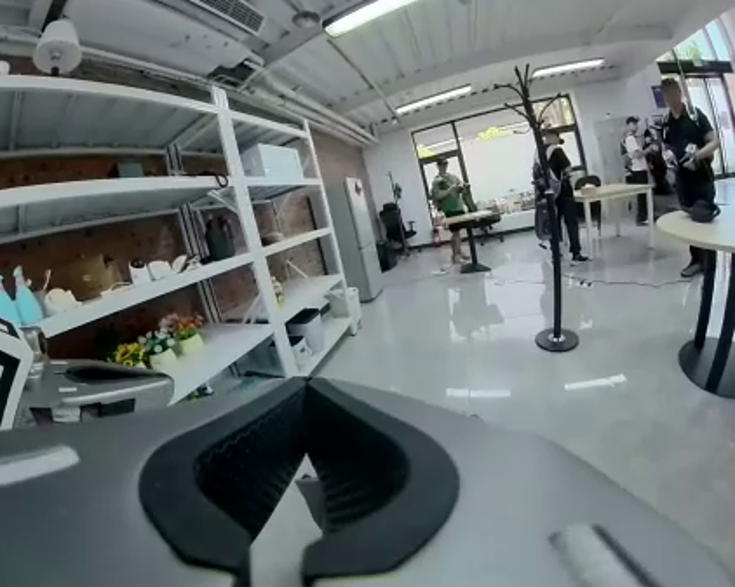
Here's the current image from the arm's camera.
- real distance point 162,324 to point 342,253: 215 cm
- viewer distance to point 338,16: 118 cm
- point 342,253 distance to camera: 297 cm
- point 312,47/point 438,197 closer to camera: Point 312,47
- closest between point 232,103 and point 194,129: Point 194,129
